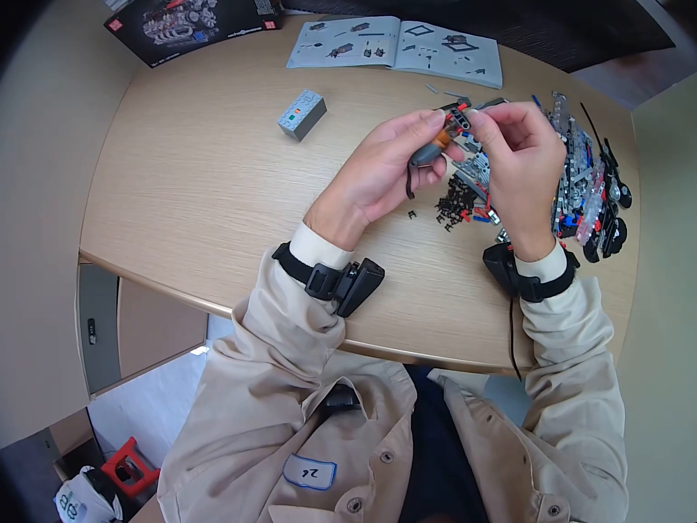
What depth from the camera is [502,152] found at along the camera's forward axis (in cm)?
18.9

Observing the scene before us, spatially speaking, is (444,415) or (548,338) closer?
(548,338)

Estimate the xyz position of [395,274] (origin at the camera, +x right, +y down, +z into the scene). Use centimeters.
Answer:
(5.9, 1.7, 34.9)

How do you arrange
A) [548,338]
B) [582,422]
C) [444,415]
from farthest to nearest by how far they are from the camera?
[444,415] > [548,338] > [582,422]

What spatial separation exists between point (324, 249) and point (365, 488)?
206 millimetres

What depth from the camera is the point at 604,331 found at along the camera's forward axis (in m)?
0.205

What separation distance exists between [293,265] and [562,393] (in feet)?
1.140

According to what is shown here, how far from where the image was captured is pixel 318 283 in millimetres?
272

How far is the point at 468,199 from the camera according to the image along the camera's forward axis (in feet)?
1.110

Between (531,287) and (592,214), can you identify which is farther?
(592,214)

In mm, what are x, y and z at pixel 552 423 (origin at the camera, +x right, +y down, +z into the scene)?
(215, 178, 201)

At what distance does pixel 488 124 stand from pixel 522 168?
0.047m

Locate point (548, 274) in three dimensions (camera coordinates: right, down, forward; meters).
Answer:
(0.190, 0.012, 0.214)

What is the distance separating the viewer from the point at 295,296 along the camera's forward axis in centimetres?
26.9

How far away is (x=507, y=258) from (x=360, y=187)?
18.2cm

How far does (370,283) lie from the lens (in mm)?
302

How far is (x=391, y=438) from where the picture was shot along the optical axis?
0.217 meters

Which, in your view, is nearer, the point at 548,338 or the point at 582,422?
the point at 582,422

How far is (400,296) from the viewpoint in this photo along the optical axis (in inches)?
13.78

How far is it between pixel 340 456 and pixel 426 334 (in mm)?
199

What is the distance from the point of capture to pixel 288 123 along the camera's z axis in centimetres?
33.1

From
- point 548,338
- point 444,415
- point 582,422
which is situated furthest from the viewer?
point 444,415

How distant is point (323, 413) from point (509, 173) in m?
0.331
